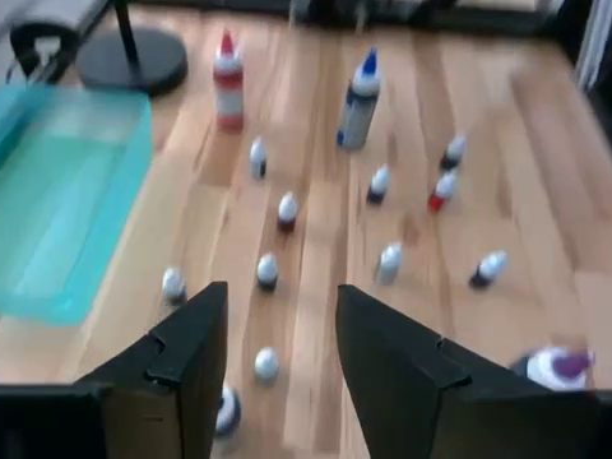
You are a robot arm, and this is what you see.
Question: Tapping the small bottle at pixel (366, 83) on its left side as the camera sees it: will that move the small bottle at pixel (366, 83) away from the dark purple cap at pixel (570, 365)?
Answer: no

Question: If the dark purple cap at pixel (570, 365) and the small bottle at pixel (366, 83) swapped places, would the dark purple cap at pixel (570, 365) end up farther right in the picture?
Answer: no

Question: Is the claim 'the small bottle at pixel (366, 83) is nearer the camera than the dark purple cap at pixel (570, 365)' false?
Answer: yes

